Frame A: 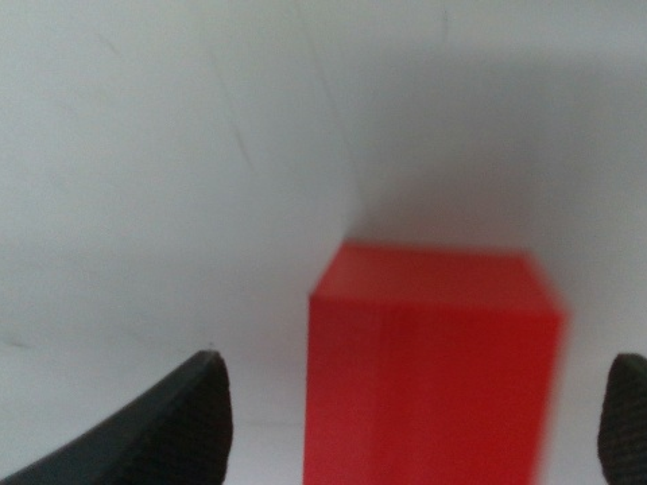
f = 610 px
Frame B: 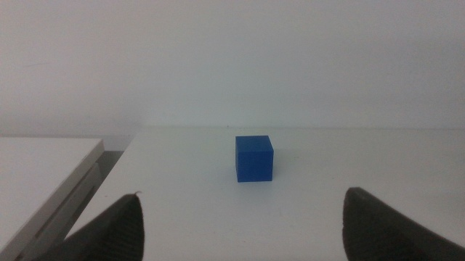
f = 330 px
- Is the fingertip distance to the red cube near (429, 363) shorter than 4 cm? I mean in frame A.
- yes
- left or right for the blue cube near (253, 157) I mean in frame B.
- I'd say right.
